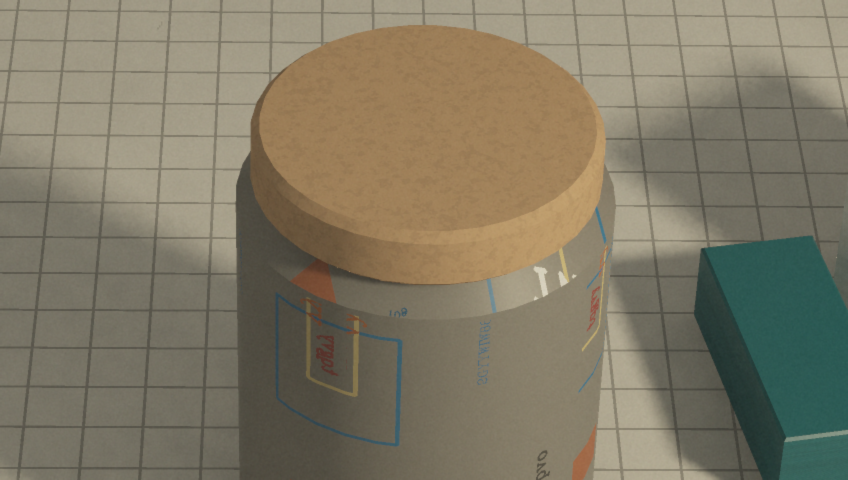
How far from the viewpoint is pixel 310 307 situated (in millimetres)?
687

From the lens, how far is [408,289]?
0.679 meters

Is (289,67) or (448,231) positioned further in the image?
(289,67)

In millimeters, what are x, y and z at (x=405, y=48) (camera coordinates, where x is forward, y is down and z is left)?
(719, -43, 4)

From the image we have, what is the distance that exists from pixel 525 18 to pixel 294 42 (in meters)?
0.069

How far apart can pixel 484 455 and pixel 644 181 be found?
0.187 metres

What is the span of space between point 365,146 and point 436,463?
0.073m

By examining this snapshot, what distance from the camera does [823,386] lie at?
2.550 ft

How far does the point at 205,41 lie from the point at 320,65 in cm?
21.2

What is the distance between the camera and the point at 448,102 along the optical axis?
704 millimetres

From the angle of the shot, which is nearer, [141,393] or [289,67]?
[289,67]

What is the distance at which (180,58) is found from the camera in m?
0.914

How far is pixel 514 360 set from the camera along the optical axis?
69.2cm

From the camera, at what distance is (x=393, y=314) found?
67.9 cm

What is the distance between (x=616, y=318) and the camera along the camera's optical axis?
0.831 meters

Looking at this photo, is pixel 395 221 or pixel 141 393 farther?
pixel 141 393

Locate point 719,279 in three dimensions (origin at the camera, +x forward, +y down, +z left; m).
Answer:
(0.807, 0.010, -0.075)

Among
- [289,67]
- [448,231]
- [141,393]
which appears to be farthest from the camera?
[141,393]

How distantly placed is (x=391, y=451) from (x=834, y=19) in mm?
289

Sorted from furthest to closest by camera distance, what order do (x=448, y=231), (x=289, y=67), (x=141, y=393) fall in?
(x=141, y=393) > (x=289, y=67) > (x=448, y=231)

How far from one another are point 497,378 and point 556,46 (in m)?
0.247

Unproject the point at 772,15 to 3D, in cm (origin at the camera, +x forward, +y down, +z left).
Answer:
(93.8, -6.6, -10.3)

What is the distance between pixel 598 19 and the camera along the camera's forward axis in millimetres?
934
